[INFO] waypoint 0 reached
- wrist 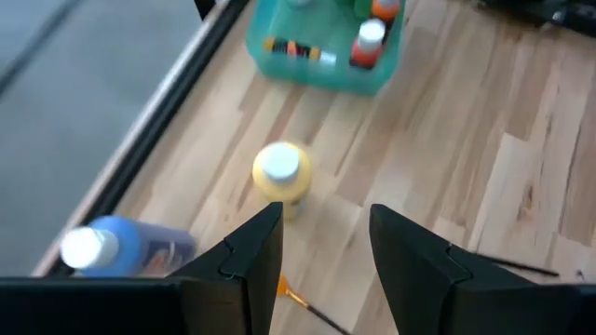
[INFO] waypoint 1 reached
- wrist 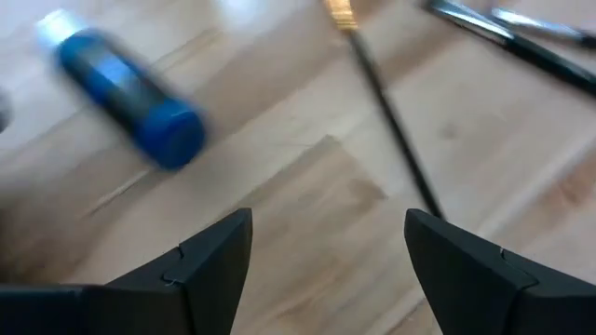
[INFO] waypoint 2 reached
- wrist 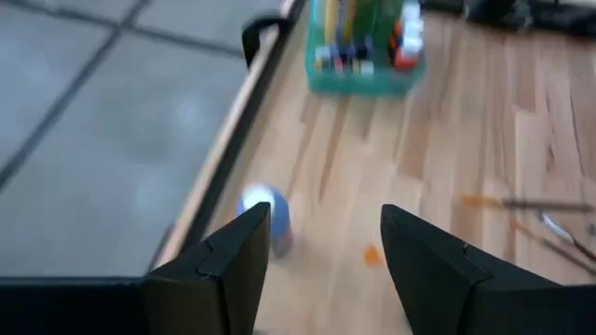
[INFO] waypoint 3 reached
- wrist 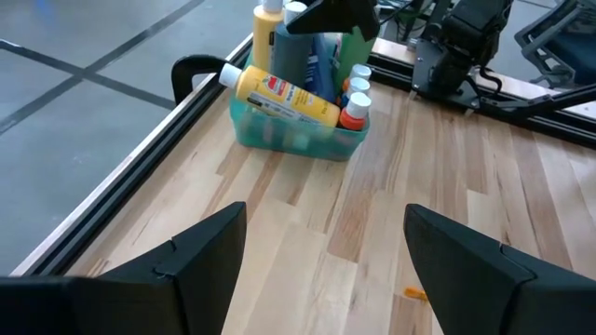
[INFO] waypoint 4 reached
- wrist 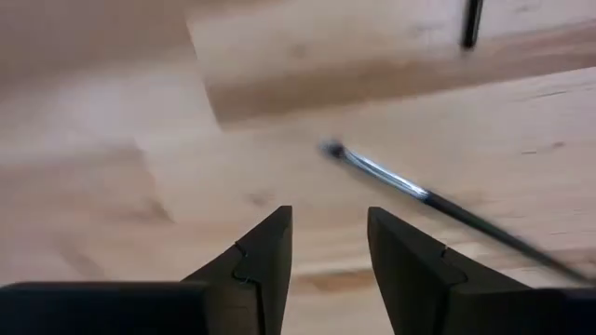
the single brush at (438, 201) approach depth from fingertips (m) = 0.035
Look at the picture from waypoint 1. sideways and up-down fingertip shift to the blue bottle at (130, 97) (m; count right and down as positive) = (-0.088, -0.039)
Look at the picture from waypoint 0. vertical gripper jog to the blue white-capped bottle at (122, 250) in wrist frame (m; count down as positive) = 0.078
